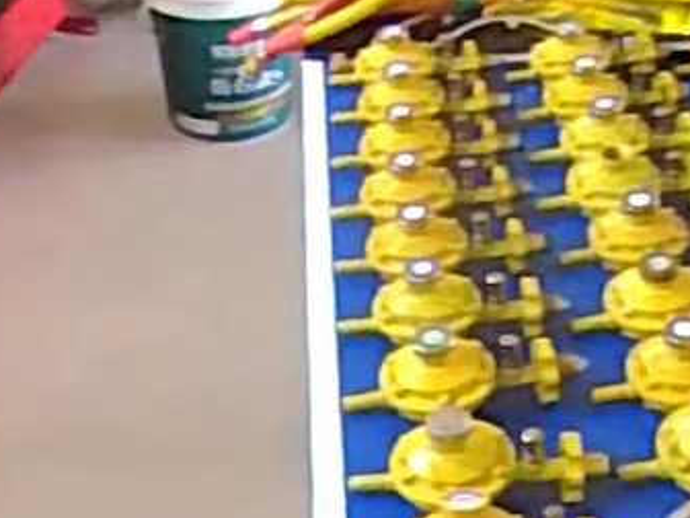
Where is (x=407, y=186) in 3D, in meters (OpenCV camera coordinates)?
(0.058, -0.067, 1.257)

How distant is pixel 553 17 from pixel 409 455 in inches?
31.92

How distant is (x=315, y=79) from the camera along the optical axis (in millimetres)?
1562

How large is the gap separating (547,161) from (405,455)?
0.47 metres

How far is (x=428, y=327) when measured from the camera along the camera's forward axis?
3.511 feet

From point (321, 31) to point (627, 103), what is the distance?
383 millimetres

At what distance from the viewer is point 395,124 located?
4.447 feet

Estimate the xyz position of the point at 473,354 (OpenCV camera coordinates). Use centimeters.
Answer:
(9.6, 7.1, 101.6)

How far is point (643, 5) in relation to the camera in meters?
1.60

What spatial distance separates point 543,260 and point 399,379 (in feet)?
0.74

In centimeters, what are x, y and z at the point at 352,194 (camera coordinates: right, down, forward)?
(0.8, -6.3, 133.6)

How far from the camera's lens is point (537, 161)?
1.33 metres

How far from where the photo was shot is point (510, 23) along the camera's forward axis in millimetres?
1604

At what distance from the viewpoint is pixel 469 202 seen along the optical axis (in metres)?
1.27

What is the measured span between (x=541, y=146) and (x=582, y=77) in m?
0.12

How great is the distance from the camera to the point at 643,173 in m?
1.25

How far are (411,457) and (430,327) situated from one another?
0.15 meters

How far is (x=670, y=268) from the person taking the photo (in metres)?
1.10
